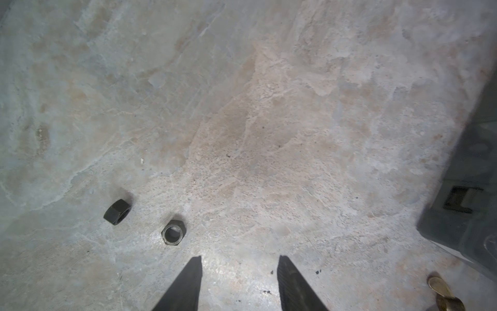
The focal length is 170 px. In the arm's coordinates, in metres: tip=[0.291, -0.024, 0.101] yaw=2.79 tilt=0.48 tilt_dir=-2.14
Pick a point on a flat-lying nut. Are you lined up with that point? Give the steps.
Flat-lying nut: pixel (174, 232)
Going straight down, the gripper lands at: (229, 215)
Offset right in the picture ≈ -0.057 m
Offset up in the picture ≈ -0.013 m
Picture right, in the arm's axes = (cos(yaw), sin(yaw)) = (cos(2.79), sin(2.79)) = (-0.939, 0.344)
Picture up, in the arm's axes = (-sin(yaw), cos(yaw)) = (-0.344, -0.939)
Move = offset right * picture right + offset up * picture up = -0.057 * (-0.939, 0.344) + (-0.013) * (-0.344, -0.939) = (0.058, -0.007) m
New position = tip + move = (0.291, -0.024) + (0.058, -0.007) = (0.349, -0.031) m
Distance to move = sqrt(0.058^2 + (-0.007)^2) = 0.058 m
Lined up (within 0.02 m)? 0.058 >= 0.02, so no
